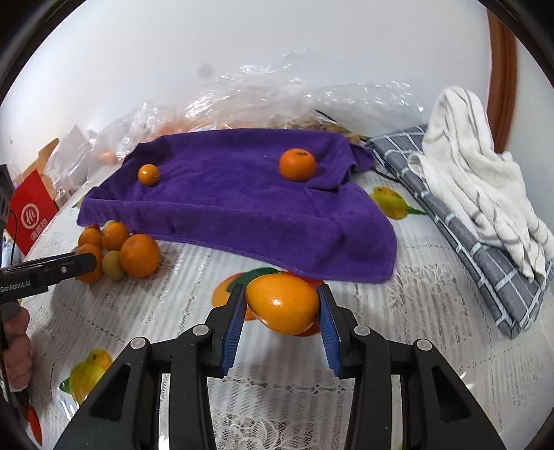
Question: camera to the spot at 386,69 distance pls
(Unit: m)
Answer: Approx. 0.273 m

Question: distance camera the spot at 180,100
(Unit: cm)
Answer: Approx. 38.5 cm

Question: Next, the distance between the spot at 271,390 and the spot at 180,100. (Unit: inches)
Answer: Approx. 21.6 in

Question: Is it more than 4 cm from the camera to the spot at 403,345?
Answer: Yep

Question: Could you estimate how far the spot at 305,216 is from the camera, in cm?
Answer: Approx. 15.1 cm

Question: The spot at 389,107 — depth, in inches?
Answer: Approx. 9.9 in

